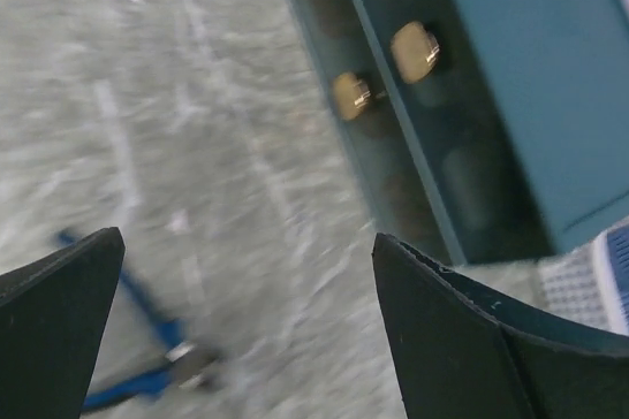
the blue handle near 167,329 ahead of fingertips along the gripper's axis: 1.5 inches
end effector lateral offset to the blue handle near 167,329: Left 2.4 inches
